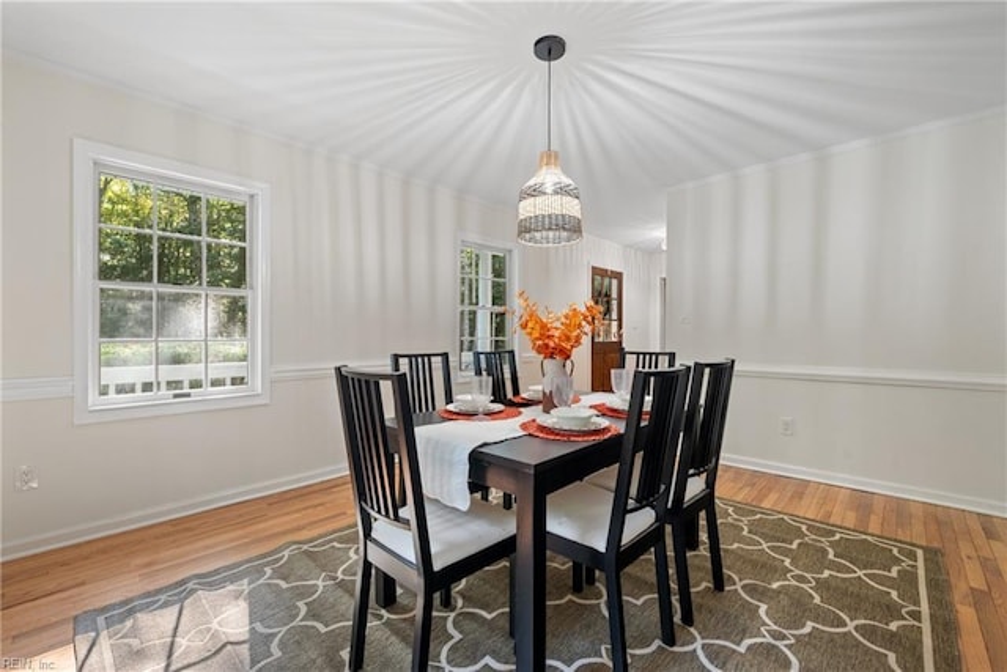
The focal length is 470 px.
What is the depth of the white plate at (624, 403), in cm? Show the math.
Edges: (604, 402), (651, 403)
Real span: about 23.0 cm
Span in pixels = sqrt((651 - 604)^2 + (403 - 402)^2) = 47 px
Distance = focal length * real span / span in pixels = 470 * 23.0 / 47 = 230.0 cm
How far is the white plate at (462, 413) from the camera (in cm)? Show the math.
Edges: (442, 410), (506, 409)
Real span: about 29.7 cm
Span in pixels = sqrt((506 - 442)^2 + (410 - 409)^2) = 64 px
Distance = focal length * real span / span in pixels = 470 * 29.7 / 64 = 218.1 cm
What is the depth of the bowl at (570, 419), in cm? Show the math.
Edges: (549, 416), (594, 419)
Real span: about 17.2 cm
Span in pixels = sqrt((594 - 549)^2 + (419 - 416)^2) = 45 px
Distance = focal length * real span / span in pixels = 470 * 17.2 / 45 = 179.6 cm
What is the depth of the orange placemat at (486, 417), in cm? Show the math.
Edges: (438, 415), (521, 413)
Real span: about 38.1 cm
Span in pixels = sqrt((521 - 438)^2 + (415 - 413)^2) = 83 px
Distance = focal length * real span / span in pixels = 470 * 38.1 / 83 = 215.7 cm
